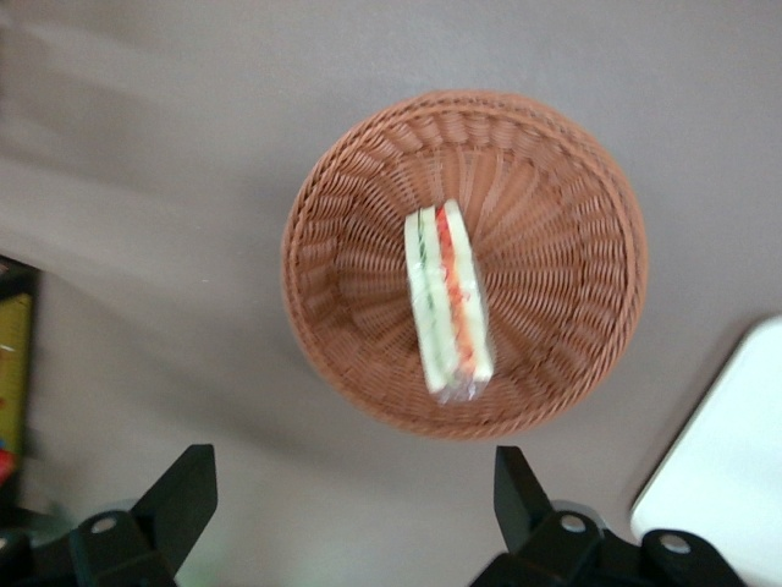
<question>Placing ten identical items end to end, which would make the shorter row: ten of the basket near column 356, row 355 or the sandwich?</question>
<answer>the sandwich</answer>
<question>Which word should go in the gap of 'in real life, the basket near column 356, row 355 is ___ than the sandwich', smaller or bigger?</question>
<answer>bigger</answer>
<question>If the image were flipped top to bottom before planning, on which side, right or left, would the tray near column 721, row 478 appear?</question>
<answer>right</answer>
